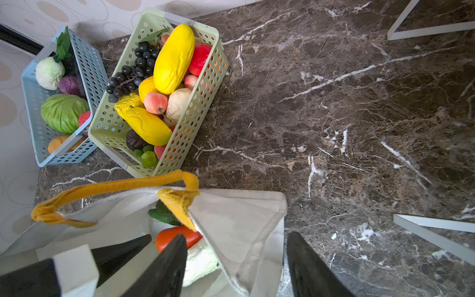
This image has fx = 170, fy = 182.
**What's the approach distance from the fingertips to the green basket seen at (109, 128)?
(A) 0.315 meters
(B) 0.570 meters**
(A)

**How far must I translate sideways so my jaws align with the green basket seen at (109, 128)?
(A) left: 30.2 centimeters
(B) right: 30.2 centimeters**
(A)

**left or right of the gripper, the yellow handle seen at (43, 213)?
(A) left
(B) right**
(A)

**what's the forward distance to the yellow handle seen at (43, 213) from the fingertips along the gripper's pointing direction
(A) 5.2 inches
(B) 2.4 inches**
(B)

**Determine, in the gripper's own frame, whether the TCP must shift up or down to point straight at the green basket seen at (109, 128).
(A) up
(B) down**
(B)

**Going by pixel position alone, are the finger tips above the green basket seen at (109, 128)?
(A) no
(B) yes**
(A)

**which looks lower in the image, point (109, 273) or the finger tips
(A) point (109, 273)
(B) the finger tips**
(A)

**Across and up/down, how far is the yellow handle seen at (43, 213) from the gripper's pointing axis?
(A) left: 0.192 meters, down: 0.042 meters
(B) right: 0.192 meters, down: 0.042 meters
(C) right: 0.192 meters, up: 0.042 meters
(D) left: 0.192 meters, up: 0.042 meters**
(A)

